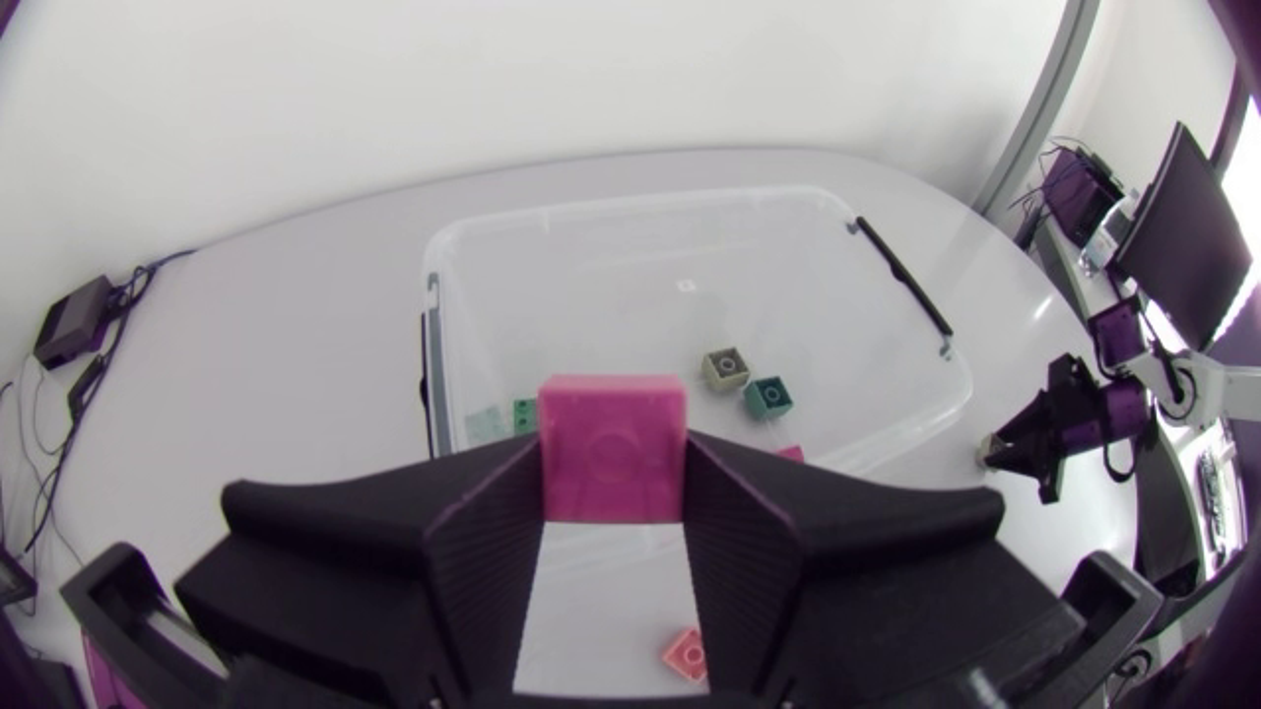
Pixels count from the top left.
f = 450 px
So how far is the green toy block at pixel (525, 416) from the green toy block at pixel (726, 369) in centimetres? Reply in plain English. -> About 17.2 cm.
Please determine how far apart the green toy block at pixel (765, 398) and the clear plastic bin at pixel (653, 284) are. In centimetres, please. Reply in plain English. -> About 14.4 cm apart.
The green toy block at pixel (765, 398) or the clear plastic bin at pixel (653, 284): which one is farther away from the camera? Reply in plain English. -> The green toy block is further.
